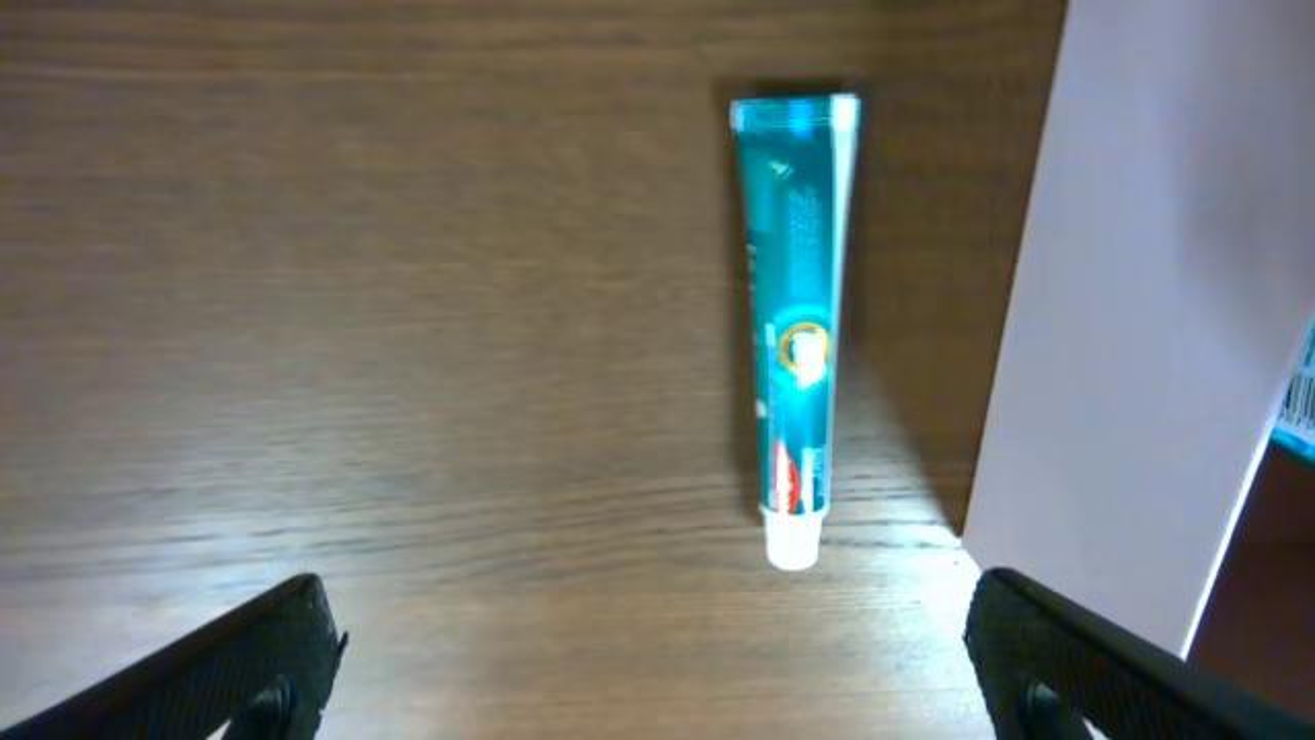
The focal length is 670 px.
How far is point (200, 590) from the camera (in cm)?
24.0
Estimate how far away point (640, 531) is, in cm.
23.7
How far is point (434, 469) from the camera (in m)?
0.23
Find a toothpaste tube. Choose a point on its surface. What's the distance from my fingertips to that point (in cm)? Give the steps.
Where the fingertips would meet: pixel (654, 608), depth ≈ 9.5 cm
Toothpaste tube: pixel (796, 132), depth ≈ 18.3 cm
Ahead = object depth - fingertip depth = 18.3 - 9.5 = 8.8 cm
Right of the fingertips ≈ 3.8 cm
Down from the fingertips ≈ -10.0 cm
Straight-line distance = √(ahead² + right² + down²) = √(8.8² + 3.8² + (-10.0)²) = 13.9 cm
